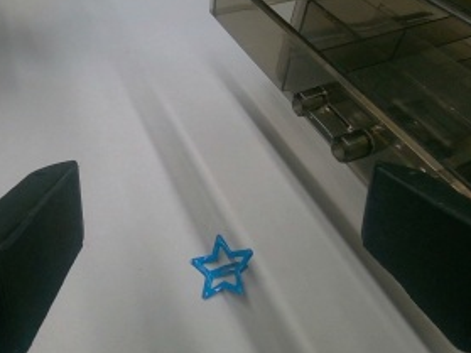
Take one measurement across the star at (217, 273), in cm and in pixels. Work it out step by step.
Actual size: about 2.6 cm
Edge pixels: (213, 295), (225, 242)
Size in pixels = sqrt((225 - 213)^2 + (295 - 242)^2) = 54 px
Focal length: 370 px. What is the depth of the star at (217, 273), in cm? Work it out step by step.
Depth = focal length * actual size / size in pixels = 370 * 2.6 / 54 = 17.8 cm
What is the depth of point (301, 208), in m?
0.210
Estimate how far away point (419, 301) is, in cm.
7.6
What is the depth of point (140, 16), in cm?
34.3
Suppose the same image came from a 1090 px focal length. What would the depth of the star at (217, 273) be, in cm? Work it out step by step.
Depth = focal length * actual size / size in pixels = 1090 * 2.6 / 54 = 52.5 cm
